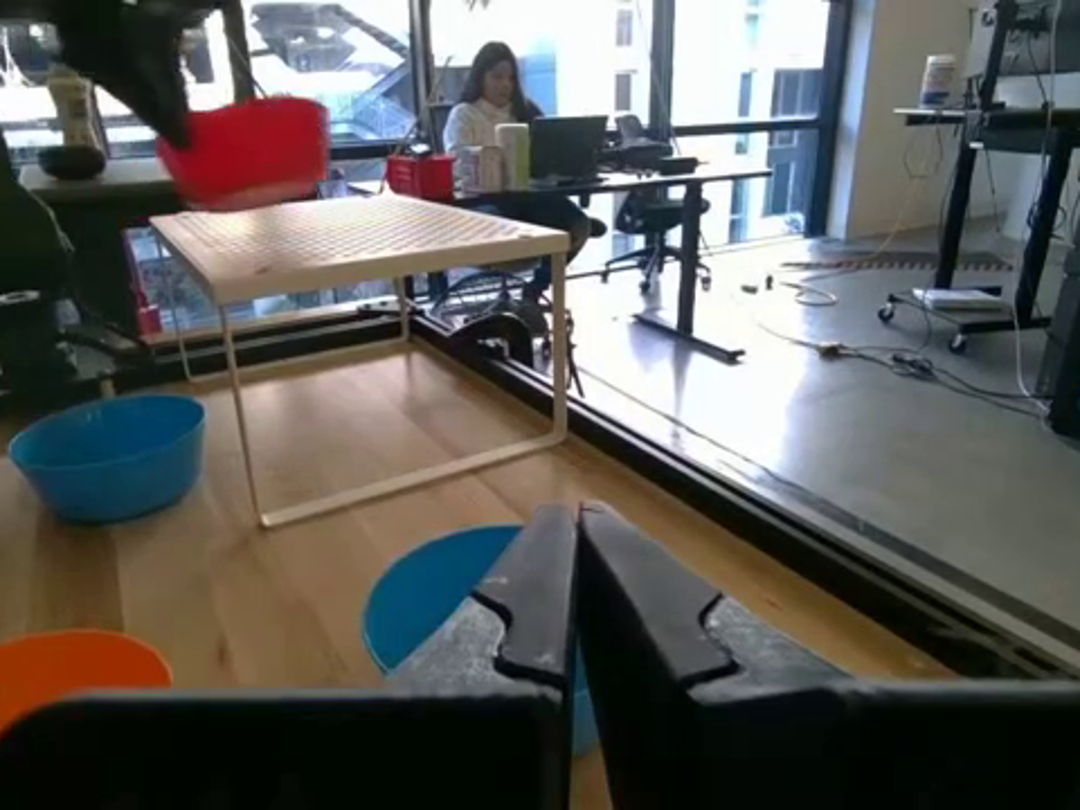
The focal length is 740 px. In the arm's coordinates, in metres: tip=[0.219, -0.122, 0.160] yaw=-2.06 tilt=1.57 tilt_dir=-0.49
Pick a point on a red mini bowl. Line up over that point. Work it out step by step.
Red mini bowl: at (250, 165)
Where the gripper would land: below the image
Error right in the image ~ -0.173 m
Error up in the image ~ 0.391 m
Image right, in the arm's axes = (cos(yaw), sin(yaw)) = (cos(-2.06), sin(-2.06)) = (-0.470, -0.883)
Image up, in the arm's axes = (-sin(yaw), cos(yaw)) = (0.883, -0.470)
Move = error right * image right + error up * image up = -0.173 * (-0.470, -0.883) + 0.391 * (0.883, -0.470) = (0.427, -0.031) m
Goal = tip + move = (0.219, -0.122) + (0.427, -0.031) = (0.646, -0.153) m
Distance to move = sqrt(0.427**2 + (-0.031)**2) = 0.428 m
Lined up before the move (within 0.02 m)? 0.428 >= 0.02, so no
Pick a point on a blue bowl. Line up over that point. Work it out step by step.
Blue bowl: at (120, 464)
Where the gripper would land: below the image
Error right in the image ~ -0.249 m
Error up in the image ~ 0.301 m
Image right, in the arm's axes = (cos(yaw), sin(yaw)) = (cos(-2.06), sin(-2.06)) = (-0.470, -0.883)
Image up, in the arm's axes = (-sin(yaw), cos(yaw)) = (0.883, -0.470)
Move = error right * image right + error up * image up = -0.249 * (-0.470, -0.883) + 0.301 * (0.883, -0.470) = (0.383, 0.078) m
Goal = tip + move = (0.219, -0.122) + (0.383, 0.078) = (0.602, -0.044) m
Distance to move = sqrt(0.383**2 + 0.078**2) = 0.391 m
Lined up before the move (within 0.02 m)? 0.391 >= 0.02, so no
